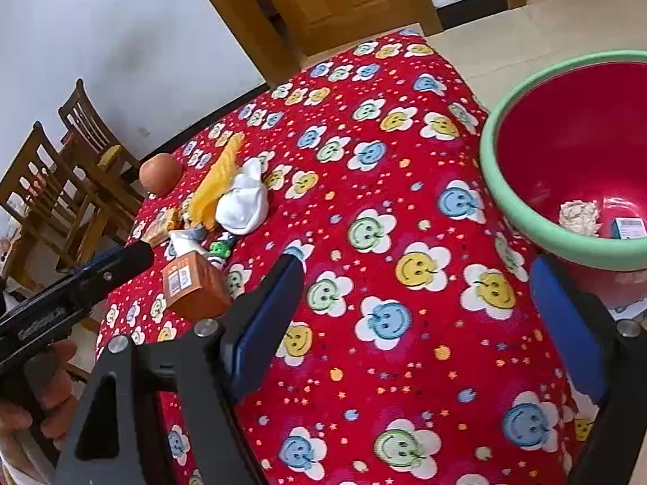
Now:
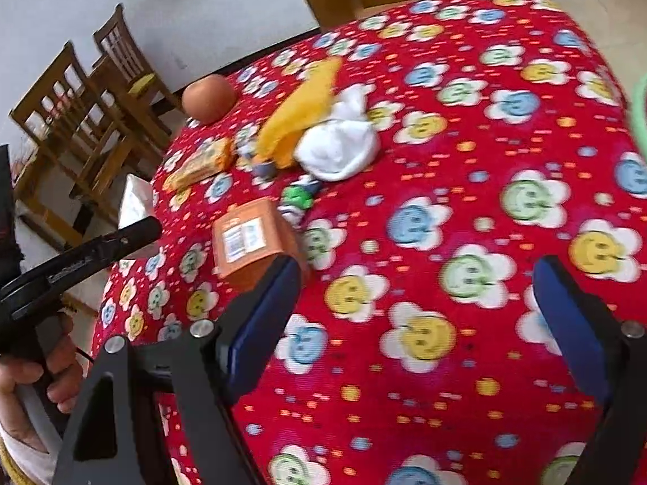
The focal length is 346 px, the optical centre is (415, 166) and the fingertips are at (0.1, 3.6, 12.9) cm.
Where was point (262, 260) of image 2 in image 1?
[191, 294]
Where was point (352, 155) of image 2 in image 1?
[251, 214]
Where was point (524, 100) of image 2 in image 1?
[376, 150]
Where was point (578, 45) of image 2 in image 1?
[432, 86]
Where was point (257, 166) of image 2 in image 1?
[195, 229]
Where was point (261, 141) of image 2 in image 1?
[191, 210]
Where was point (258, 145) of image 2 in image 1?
[191, 213]
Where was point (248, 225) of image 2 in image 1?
[182, 271]
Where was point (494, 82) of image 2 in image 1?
[357, 136]
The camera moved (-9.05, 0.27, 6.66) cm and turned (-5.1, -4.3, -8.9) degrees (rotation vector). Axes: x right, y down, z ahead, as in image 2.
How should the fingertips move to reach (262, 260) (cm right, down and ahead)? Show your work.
Same point in image 1: (191, 294)
Lens distortion: too large to triangulate
Estimated depth ≈ 17.2 cm
Right of the camera ≈ -8.4 cm
Down from the camera ≈ 5.2 cm
Offset = (right, down, depth) − fingertips = (-8.4, 5.2, 17.2) − (0.1, 3.6, 12.9) = (-8.5, 1.6, 4.3) cm
If I closed now, would that point be between the fingertips? no
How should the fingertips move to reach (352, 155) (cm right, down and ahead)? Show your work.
Same point in image 1: (251, 214)
Lens distortion: too large to triangulate
Estimated depth ≈ 24.4 cm
Right of the camera = (x − centre x) × depth / focal length = (352 − 415) × 24.4 / 346 = -4.4 cm
Down from the camera = (y − centre y) × depth / focal length = (155 − 166) × 24.4 / 346 = -0.8 cm
Offset = (right, down, depth) − fingertips = (-4.4, -0.8, 24.4) − (0.1, 3.6, 12.9) = (-4.5, -4.4, 11.5) cm
If I closed now, would that point be between the fingertips? no
